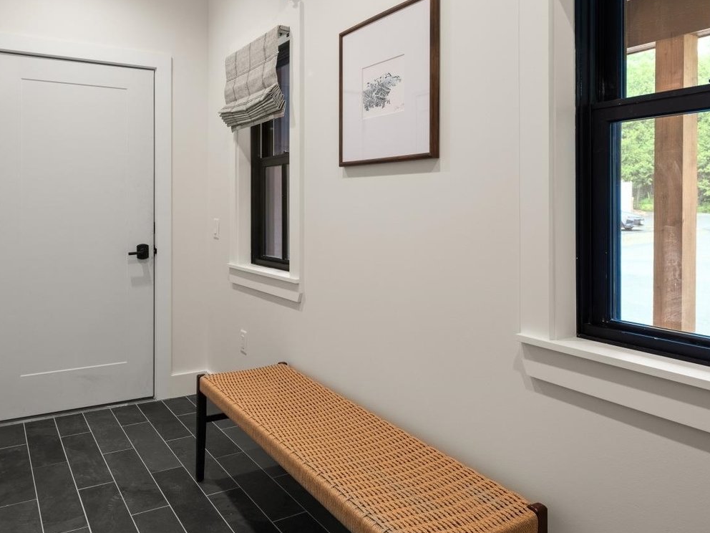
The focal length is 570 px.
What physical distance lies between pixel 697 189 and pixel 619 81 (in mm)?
313

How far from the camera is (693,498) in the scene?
1.22 m

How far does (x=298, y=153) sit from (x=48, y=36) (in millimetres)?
1565

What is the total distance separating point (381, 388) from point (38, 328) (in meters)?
1.95

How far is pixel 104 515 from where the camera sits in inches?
78.7

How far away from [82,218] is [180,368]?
1.04 m

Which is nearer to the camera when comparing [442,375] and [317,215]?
[442,375]

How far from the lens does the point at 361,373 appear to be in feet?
6.94

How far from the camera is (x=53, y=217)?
283 cm

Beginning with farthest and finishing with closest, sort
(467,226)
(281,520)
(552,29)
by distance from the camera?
1. (281,520)
2. (467,226)
3. (552,29)

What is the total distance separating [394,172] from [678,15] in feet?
2.87

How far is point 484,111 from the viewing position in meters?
1.59

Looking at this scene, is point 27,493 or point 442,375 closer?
point 442,375

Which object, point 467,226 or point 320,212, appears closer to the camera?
point 467,226

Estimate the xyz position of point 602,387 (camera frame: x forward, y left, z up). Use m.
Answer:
(1.35, -0.54, -0.27)

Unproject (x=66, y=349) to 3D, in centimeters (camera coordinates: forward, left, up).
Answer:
(293, 156, -45)

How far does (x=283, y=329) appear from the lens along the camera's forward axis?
2629mm

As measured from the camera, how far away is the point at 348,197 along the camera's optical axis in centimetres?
215

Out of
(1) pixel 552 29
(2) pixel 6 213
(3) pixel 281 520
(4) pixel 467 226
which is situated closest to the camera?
(1) pixel 552 29

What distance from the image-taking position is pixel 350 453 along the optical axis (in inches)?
67.5

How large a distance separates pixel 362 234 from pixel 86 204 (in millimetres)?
1704

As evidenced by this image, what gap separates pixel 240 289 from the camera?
299cm

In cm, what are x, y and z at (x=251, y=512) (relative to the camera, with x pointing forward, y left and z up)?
(208, 39, -90)
